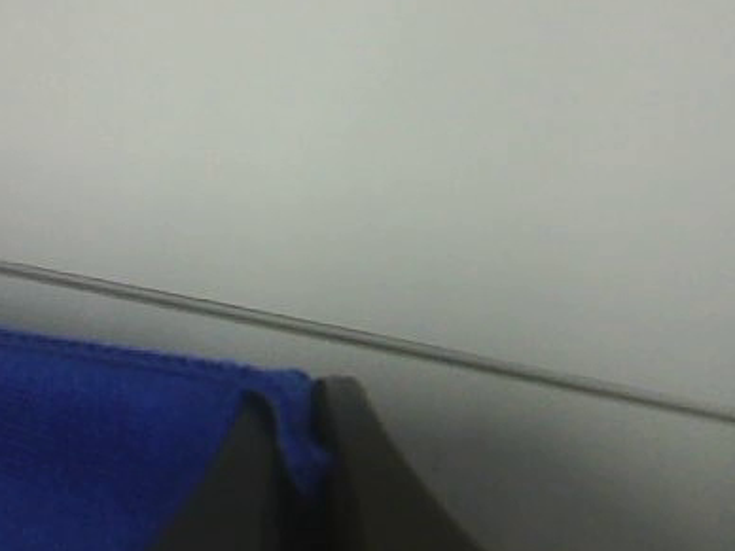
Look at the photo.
What depth would a depth sensor at the camera report for the spot at (252, 305)?

20 centimeters

Roughly how far is the spot at (671, 341) from the spot at (118, 182) in the actual scene?

13 centimeters

Let me know the depth of the spot at (576, 243).

19 centimeters

